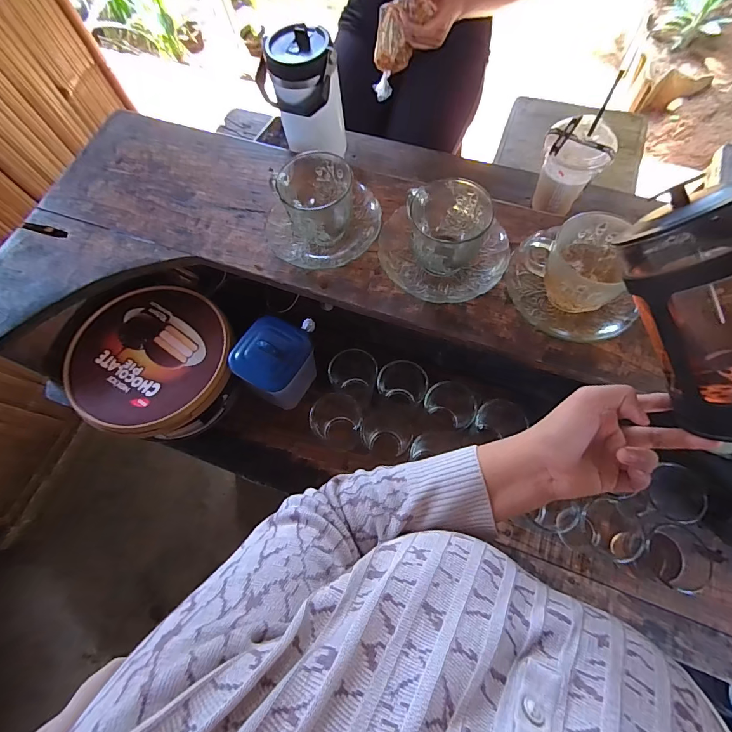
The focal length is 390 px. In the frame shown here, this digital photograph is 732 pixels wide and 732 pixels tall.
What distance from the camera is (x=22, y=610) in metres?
1.225

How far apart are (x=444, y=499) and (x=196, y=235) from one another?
418mm

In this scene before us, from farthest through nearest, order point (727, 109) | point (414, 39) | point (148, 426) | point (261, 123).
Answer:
point (727, 109), point (261, 123), point (414, 39), point (148, 426)

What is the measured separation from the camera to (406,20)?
0.591 metres

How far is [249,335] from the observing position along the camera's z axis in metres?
0.477

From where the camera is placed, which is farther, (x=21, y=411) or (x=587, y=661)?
(x=21, y=411)

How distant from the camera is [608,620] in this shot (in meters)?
0.270

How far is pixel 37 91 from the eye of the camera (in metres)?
0.968

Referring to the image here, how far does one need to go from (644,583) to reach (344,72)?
1069 mm

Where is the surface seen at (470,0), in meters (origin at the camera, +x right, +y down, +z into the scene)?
(0.171, -0.596, 0.631)

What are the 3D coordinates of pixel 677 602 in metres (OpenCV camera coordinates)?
(0.342, 0.261, 0.425)

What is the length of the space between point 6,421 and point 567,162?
148.5 cm

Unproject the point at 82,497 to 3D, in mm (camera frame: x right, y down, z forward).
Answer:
(-1005, 466, 1369)

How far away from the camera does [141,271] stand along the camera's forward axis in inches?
18.70

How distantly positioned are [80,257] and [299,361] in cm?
29.5

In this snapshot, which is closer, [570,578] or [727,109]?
[570,578]

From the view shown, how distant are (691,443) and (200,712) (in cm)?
36.1

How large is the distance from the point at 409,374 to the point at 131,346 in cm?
36.8

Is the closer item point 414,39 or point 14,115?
point 414,39

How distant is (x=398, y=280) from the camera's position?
42.3 centimetres

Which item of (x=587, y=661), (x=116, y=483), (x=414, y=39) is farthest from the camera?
(x=116, y=483)

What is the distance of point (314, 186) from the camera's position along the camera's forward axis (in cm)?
45.4

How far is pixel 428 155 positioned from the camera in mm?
691
